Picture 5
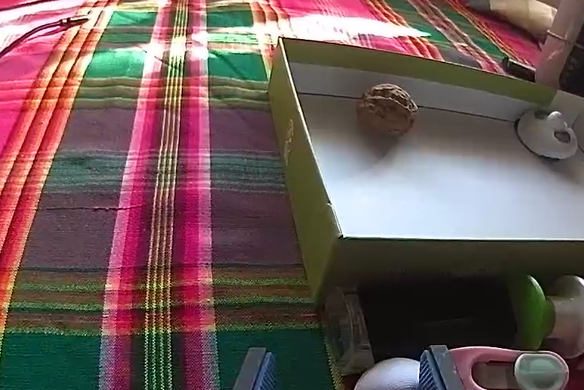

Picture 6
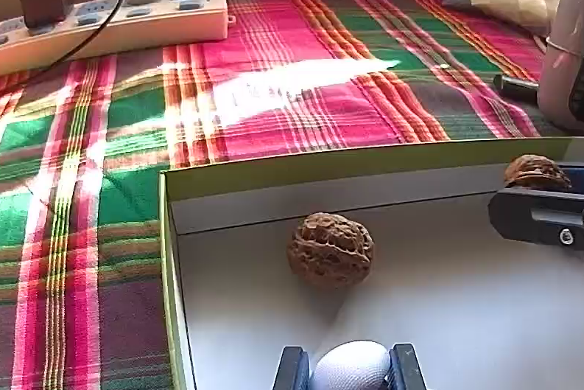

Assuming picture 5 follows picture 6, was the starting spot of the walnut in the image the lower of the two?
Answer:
Yes
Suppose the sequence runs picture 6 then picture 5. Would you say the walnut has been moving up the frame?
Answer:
Yes
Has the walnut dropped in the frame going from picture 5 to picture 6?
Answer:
Yes
